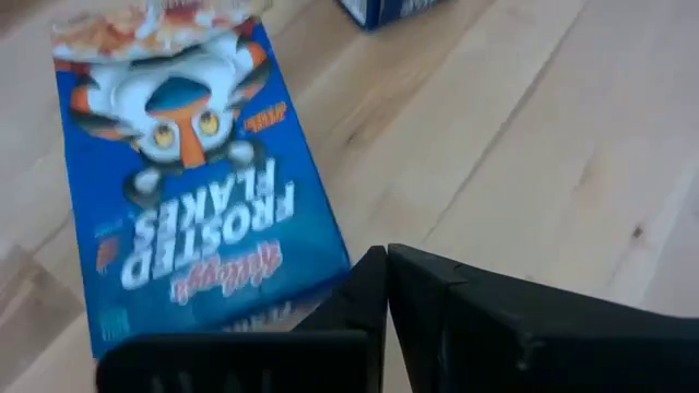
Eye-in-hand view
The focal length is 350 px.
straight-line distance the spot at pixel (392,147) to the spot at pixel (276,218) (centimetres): 8
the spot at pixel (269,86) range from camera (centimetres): 12
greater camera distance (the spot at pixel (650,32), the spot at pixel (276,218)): spot at pixel (650,32)
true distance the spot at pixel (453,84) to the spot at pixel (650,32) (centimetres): 14
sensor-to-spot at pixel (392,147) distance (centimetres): 17
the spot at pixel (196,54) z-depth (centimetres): 12
